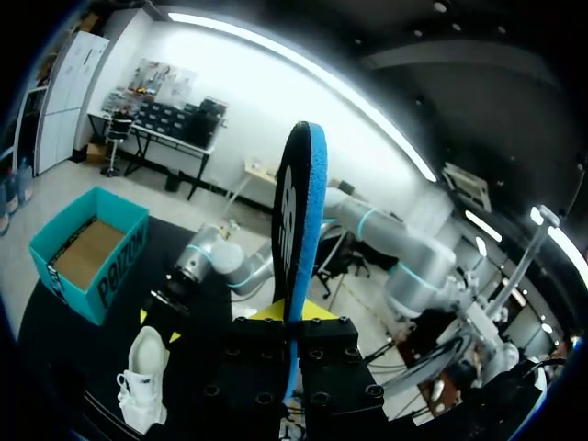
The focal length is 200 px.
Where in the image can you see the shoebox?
(115, 266)

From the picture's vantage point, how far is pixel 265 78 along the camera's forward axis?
7.206 ft

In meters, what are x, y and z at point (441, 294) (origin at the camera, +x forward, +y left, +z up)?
(0.421, -0.428, -0.201)

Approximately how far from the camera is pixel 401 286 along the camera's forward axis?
36.1 centimetres

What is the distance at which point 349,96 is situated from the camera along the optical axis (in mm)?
2433

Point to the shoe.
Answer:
(145,377)

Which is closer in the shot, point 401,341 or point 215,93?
point 401,341

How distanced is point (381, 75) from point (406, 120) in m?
0.961

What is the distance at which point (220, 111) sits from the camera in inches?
81.94

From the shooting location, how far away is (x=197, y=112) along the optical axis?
1.948 m

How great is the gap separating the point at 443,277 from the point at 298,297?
1.383 feet

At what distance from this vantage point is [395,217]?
164.95 inches

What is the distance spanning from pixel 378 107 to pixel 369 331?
3.211m

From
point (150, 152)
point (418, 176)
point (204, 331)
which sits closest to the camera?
point (204, 331)

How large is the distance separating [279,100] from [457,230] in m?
6.338

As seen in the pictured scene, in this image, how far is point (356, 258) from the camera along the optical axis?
139.04 inches

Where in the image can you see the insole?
(296, 221)

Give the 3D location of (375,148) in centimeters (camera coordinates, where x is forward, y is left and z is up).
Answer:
(321.0, -150.5, 144.4)

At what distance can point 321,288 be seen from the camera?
235.4cm

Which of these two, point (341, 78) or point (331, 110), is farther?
point (331, 110)
